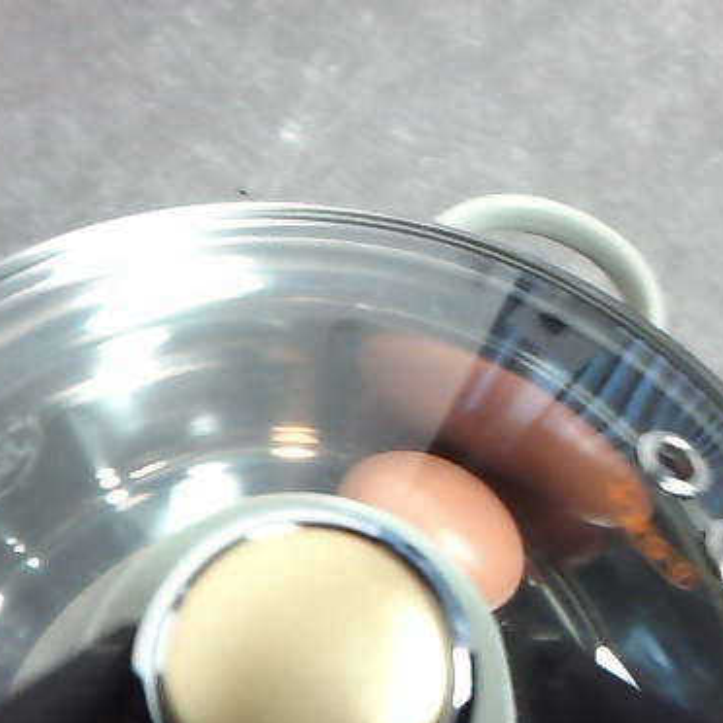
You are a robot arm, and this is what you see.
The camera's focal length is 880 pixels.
Question: whats the distance gripper tips -> the egg
Roughly is fine.
Answer: 120 millimetres

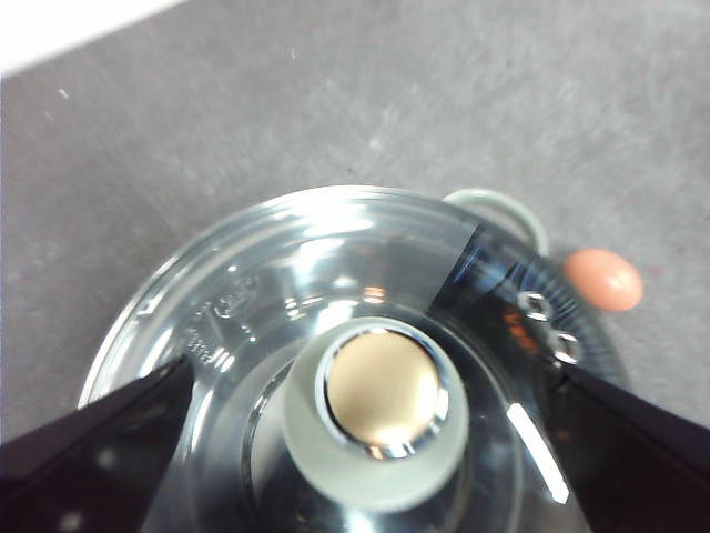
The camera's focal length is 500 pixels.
Question: whats the distance gripper tips -> the lid at column 279, row 289
Roughly is fine.
Answer: 158 millimetres

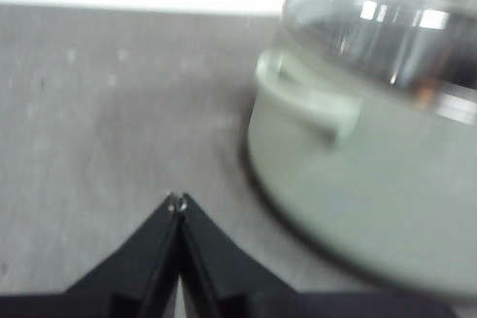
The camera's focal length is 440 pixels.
Question: whats the distance gripper tips -> the pot at column 365, row 178
Roughly is fine.
Answer: 169 millimetres

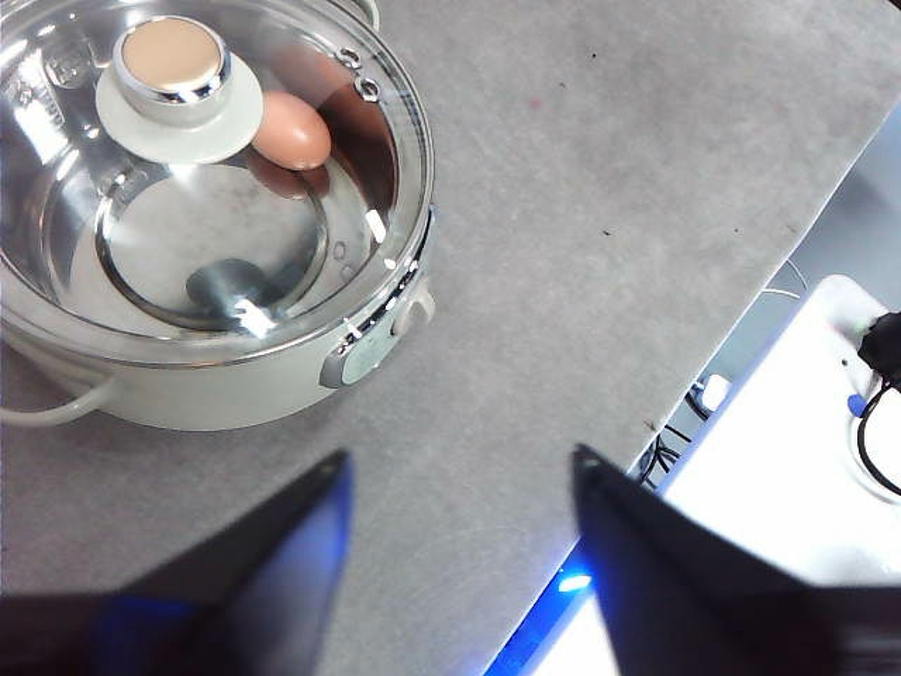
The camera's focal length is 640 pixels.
Question: whats the distance gripper tips -> the egg
Roughly is fine.
Answer: 327 millimetres

